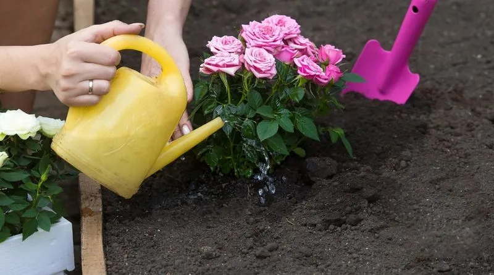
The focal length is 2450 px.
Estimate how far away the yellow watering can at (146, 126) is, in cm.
319.7
